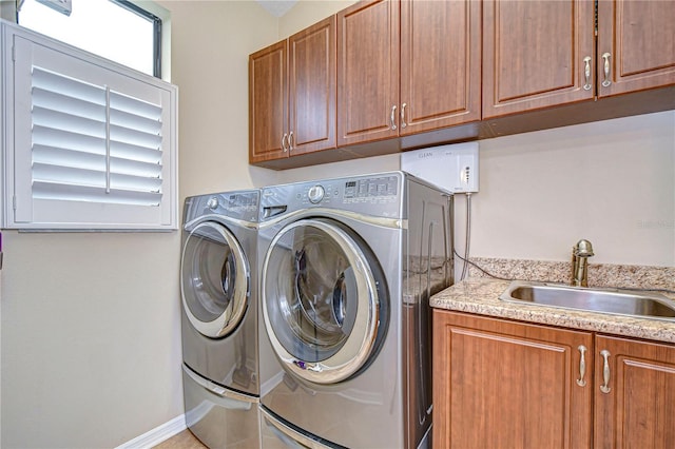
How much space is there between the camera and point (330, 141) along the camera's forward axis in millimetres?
1876

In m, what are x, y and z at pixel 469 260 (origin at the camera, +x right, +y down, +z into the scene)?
(0.74, 0.20, 1.78)

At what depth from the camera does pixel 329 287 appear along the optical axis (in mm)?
1284

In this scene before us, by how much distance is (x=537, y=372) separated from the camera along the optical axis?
1.04m

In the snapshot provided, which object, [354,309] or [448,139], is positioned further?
[448,139]

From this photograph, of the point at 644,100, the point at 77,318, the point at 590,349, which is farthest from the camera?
the point at 77,318

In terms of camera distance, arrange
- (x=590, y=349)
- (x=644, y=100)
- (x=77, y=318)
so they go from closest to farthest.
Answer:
(x=590, y=349), (x=644, y=100), (x=77, y=318)

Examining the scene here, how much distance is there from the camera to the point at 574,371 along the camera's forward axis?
993 mm

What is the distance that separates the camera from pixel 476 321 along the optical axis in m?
1.15

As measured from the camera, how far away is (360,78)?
1.74 meters

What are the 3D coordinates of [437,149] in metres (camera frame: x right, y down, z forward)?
(0.58, -0.44, 1.85)

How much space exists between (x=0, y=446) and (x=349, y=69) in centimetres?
235

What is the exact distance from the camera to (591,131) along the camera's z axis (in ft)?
4.86

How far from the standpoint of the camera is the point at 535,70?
1273mm

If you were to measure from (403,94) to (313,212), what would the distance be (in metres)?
0.82

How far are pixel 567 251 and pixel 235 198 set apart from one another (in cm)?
165

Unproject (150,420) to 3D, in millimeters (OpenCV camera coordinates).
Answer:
(-1037, 1083, 1747)

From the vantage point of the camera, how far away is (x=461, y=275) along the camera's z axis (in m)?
1.81

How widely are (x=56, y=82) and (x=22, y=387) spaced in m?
1.33

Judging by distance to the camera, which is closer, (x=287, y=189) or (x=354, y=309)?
(x=354, y=309)

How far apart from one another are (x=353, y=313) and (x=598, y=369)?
30.3 inches

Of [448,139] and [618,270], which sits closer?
[618,270]

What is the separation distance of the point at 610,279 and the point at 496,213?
56cm
